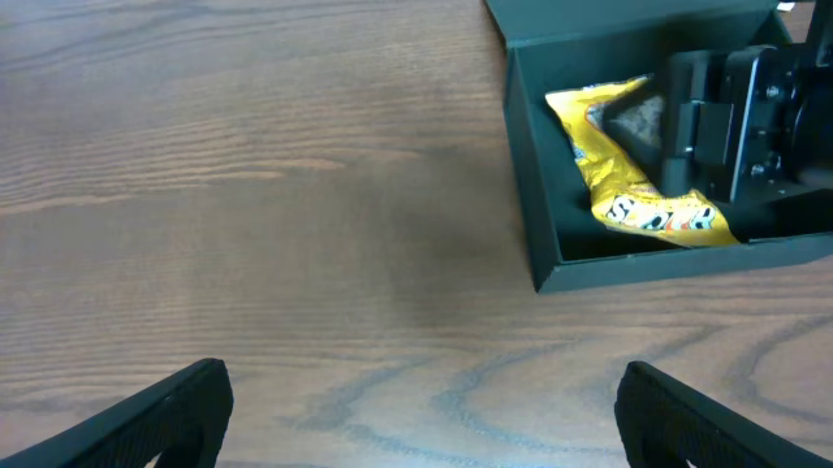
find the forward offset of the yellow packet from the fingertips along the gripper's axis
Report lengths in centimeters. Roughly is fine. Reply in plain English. Roughly 20 cm.
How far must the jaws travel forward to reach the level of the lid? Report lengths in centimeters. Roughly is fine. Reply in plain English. 40 cm ahead.
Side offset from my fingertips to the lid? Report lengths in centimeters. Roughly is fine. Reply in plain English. That's 11 cm to the right.
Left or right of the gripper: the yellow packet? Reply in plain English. Right for the yellow packet.
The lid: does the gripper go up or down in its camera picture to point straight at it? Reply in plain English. Go up.
